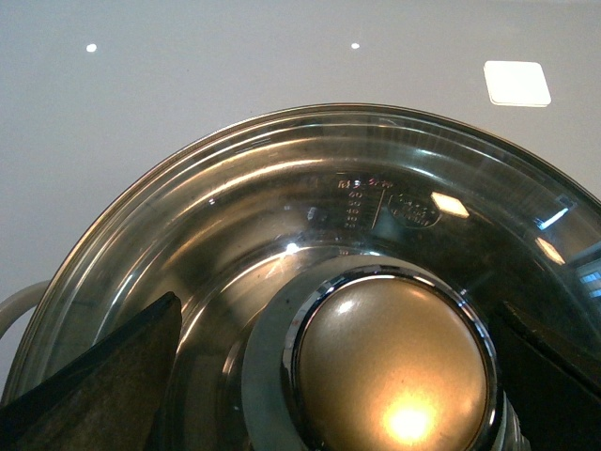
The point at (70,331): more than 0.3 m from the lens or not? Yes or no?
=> No.
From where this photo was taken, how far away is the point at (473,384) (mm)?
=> 76
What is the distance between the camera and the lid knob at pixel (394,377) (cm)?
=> 7.5
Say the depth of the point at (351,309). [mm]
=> 79
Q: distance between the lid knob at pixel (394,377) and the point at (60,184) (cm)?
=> 31.8
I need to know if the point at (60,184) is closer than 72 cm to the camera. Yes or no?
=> Yes.
